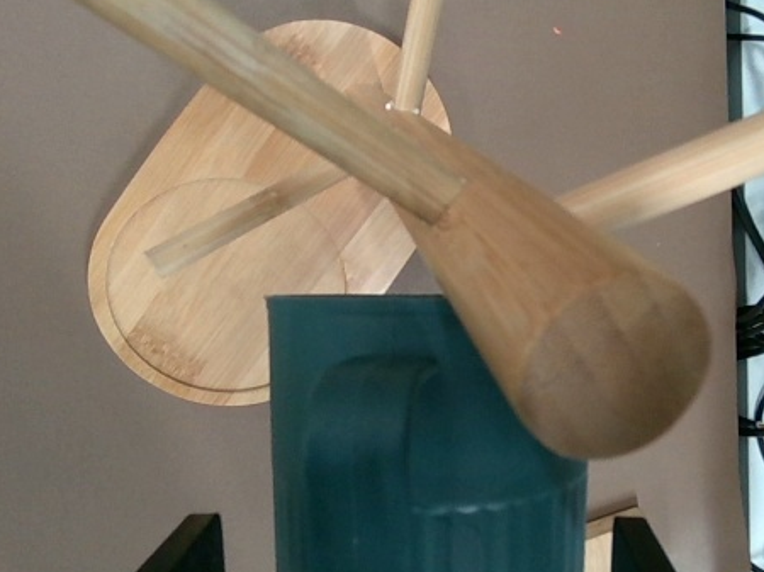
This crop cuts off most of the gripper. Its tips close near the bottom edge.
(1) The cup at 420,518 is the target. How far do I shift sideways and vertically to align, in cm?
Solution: 0.4 centimeters to the right, then 3.0 centimeters up
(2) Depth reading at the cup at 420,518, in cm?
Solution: 11.3 centimeters
